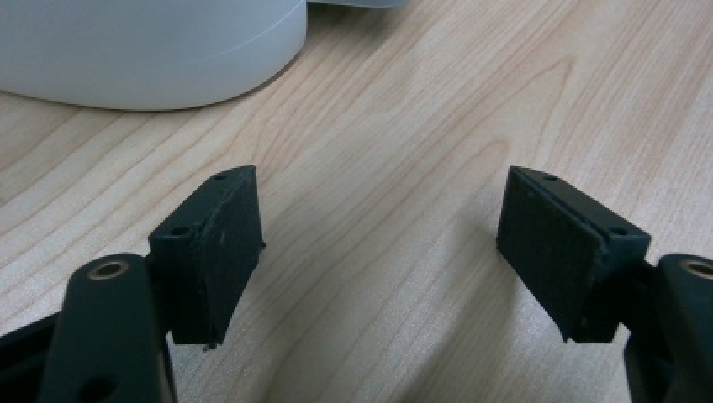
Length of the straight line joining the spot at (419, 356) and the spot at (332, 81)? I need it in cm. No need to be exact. It's about 9 cm.
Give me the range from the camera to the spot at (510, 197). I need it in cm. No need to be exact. Estimated at 9 cm.
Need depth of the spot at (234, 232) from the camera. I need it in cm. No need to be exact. Its depth is about 8 cm.
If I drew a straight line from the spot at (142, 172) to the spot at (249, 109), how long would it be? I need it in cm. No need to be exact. Estimated: 4 cm.
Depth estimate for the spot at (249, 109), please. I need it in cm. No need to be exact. 12 cm from the camera.
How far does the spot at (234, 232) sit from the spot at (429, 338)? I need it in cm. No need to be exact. That's roughly 6 cm.
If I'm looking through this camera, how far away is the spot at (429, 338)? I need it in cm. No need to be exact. The spot at (429, 338) sits about 9 cm away.
